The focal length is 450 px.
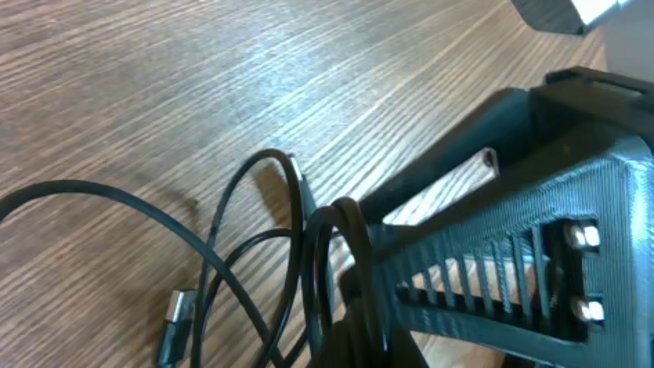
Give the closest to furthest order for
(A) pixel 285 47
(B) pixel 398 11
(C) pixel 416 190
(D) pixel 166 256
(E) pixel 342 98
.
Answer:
(C) pixel 416 190 < (D) pixel 166 256 < (A) pixel 285 47 < (E) pixel 342 98 < (B) pixel 398 11

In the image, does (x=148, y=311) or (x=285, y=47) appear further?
(x=285, y=47)

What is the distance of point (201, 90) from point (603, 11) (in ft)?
0.554

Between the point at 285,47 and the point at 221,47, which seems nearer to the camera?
the point at 221,47

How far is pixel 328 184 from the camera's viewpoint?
0.254 m

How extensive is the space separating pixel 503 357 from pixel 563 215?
0.297 metres

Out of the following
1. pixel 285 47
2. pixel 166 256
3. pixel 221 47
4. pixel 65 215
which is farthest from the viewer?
pixel 285 47

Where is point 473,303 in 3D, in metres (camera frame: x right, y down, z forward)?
(0.039, 0.032, 0.117)

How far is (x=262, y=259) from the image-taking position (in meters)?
0.224

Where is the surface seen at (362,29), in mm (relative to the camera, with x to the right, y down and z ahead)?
(23, -98, 283)

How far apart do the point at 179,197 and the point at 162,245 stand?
0.022m

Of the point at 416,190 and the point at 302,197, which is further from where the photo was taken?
the point at 302,197

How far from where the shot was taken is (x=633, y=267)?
0.306 feet

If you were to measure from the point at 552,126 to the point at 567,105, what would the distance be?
0.013 metres

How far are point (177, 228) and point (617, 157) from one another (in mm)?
167

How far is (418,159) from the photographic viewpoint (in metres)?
0.155

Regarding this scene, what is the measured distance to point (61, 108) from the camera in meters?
0.179

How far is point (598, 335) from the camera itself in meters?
0.104

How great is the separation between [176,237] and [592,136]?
166mm

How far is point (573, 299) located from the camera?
0.352 ft

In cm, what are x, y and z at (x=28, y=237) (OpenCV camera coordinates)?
(-10.5, 1.9, 16.9)

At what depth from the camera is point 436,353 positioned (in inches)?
11.71

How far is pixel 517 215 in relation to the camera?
0.100 meters
